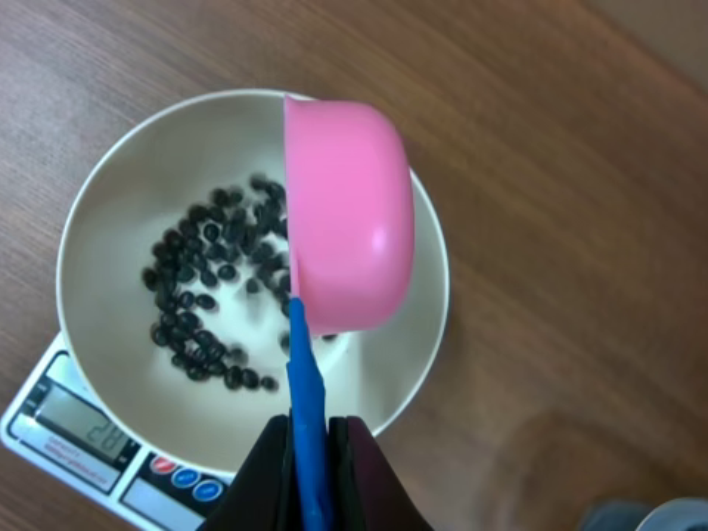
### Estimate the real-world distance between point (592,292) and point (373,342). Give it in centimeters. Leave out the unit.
18.8

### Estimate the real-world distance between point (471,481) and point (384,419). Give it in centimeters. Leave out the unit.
14.8

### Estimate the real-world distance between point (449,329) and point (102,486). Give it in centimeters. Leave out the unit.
23.1

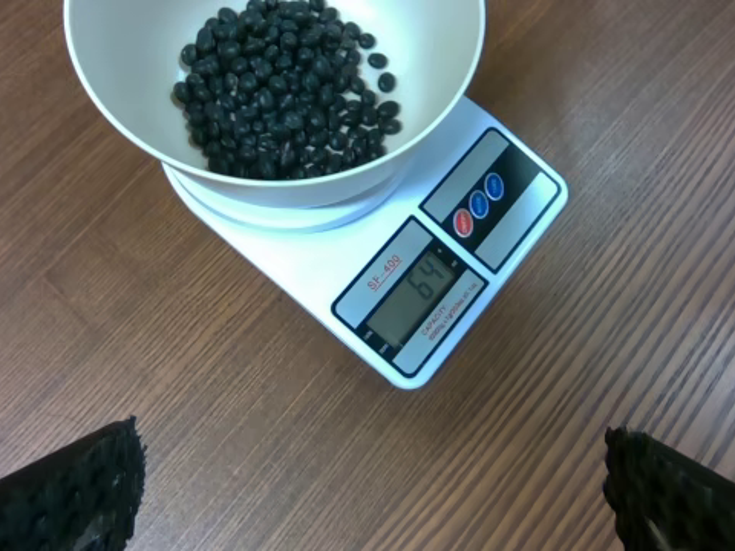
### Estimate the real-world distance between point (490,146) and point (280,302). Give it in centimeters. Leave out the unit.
14.7

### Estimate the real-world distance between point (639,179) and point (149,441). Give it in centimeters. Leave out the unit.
32.0

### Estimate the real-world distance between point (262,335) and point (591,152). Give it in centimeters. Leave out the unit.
23.0

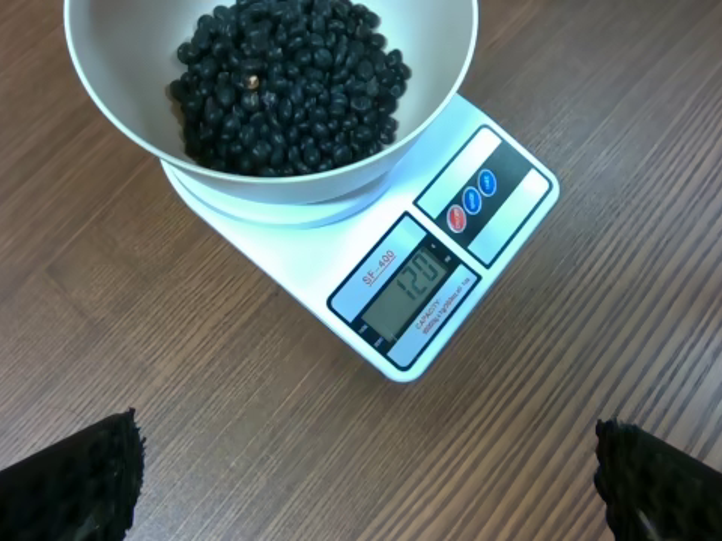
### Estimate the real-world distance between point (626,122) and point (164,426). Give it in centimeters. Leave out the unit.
33.5

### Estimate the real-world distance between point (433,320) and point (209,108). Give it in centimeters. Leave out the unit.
15.6

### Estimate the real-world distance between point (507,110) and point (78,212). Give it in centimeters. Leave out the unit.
26.7

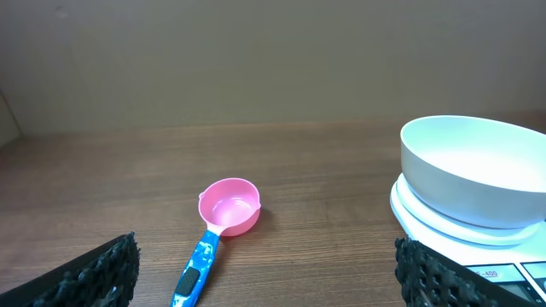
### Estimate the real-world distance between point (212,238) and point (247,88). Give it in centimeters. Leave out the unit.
37.3

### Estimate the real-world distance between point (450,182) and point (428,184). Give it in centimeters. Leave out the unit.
2.5

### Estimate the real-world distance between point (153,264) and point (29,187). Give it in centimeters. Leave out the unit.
29.7

